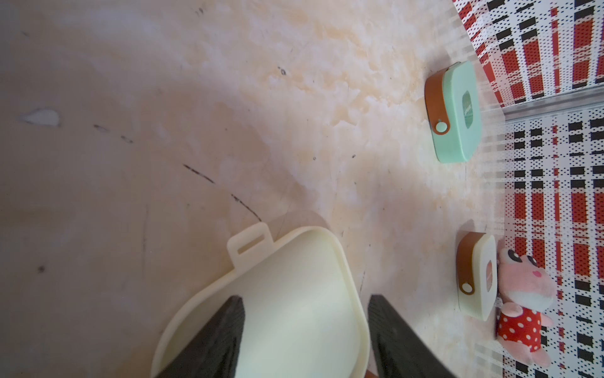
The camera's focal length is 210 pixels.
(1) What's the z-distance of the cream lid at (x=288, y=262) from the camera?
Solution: About 12.1cm
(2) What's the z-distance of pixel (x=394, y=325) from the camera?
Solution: About 7.4cm
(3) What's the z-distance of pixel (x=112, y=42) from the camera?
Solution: About 7.6cm
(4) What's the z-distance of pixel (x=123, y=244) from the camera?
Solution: About 7.7cm
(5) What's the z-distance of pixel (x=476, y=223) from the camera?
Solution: About 37.8cm
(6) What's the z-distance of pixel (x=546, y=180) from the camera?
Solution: About 55.9cm
